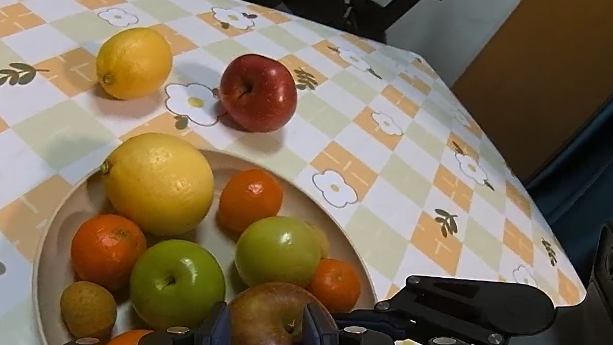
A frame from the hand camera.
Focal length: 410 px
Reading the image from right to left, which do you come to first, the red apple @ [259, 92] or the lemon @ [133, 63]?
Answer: The red apple
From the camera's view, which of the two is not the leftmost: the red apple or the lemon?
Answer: The red apple
